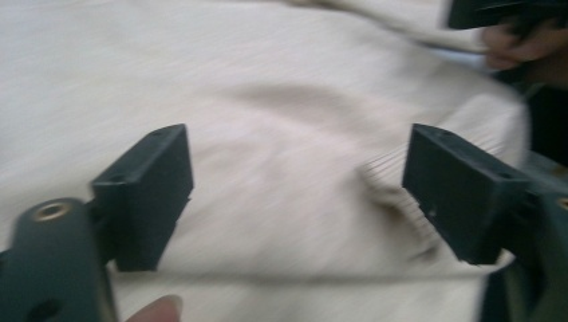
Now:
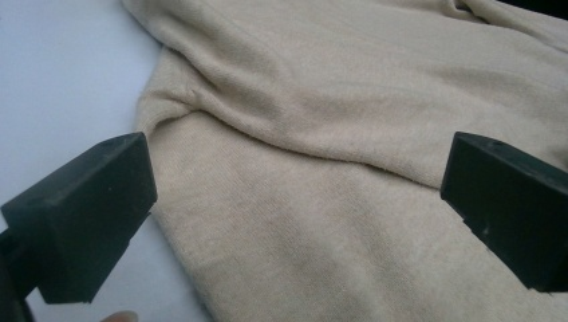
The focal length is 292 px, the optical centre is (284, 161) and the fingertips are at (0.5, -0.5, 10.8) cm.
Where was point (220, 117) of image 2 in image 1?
out of view
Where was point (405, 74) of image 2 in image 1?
[201, 103]
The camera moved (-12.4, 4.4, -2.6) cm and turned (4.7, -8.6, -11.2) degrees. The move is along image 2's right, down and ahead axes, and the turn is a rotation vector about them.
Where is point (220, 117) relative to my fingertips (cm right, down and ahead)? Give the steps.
Match in image 1: out of view, so can't triangulate
Depth by eye: about 16.7 cm
Right of the camera = (x - centre x) * depth / focal length = (220 - 284) * 16.7 / 292 = -3.7 cm
Down from the camera = (y - centre y) * depth / focal length = (117 - 161) * 16.7 / 292 = -2.5 cm
From the fingertips = (right, down, depth) - fingertips = (-3.7, -2.5, 16.7) - (0.5, -0.5, 10.8) = (-4.2, -2.0, 5.9) cm
Between the fingers? no
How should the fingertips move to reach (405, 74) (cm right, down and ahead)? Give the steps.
Match in image 1: (201, 103)
Lens distortion: small
Corrected for the turn = (201, 103) rotated by (-4.7, 8.6, 11.2) degrees = (257, 119)
Parallax in x = 257 - 405 = -148 px
Pixels from centre = 257 - 284 = -27 px
Depth = (focal length * move right - pixels from centre * move ahead) / parallax = (292 * (-12.4) - (-27) * (-2.6)) / (-148) = (-3620.8 - 70.2) / (-148) = -3691 / (-148) = 24.9 cm
Right of the camera = (x - centre x) * depth / focal length = (405 - 284) * 24.9 / 292 = 10.3 cm
Down from the camera = (y - centre y) * depth / focal length = (74 - 161) * 24.9 / 292 = -7.4 cm
From the fingertips = (right, down, depth) - fingertips = (10.3, -7.4, 24.9) - (0.5, -0.5, 10.8) = (9.8, -6.9, 14.1) cm
Between the fingers? no
